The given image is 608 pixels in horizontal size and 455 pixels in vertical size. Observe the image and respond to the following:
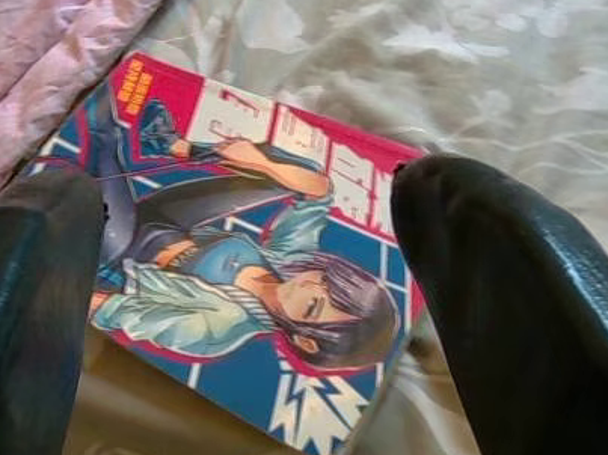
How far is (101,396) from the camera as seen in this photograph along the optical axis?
24.0 centimetres

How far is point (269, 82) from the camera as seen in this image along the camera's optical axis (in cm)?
32.6

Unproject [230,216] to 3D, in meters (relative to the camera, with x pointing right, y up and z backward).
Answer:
(-0.035, 0.005, -0.271)

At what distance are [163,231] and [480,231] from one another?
0.694 ft

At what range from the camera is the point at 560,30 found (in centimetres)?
33.8

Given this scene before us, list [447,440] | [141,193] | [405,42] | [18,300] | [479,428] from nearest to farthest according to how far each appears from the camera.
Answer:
[18,300] < [479,428] < [447,440] < [141,193] < [405,42]

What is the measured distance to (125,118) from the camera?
1.021 ft

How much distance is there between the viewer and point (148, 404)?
234mm

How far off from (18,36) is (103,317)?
194 millimetres

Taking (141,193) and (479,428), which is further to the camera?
(141,193)

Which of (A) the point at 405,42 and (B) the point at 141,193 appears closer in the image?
(B) the point at 141,193

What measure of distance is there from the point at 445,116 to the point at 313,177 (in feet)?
0.25

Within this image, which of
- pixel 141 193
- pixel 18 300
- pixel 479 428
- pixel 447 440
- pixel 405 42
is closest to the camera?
pixel 18 300

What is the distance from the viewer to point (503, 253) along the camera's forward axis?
2.79 inches

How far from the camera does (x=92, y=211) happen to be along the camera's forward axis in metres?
0.09

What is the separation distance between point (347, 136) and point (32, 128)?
164 millimetres

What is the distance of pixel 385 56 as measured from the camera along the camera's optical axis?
0.33 metres

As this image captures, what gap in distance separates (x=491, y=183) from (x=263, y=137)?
0.742ft

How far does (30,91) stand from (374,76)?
18.6 cm

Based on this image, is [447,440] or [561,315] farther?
[447,440]

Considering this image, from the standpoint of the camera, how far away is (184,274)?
10.01 inches

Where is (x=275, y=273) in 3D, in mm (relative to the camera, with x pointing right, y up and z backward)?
(-13, -20, -252)

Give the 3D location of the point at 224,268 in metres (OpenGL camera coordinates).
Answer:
(-0.035, -0.018, -0.255)
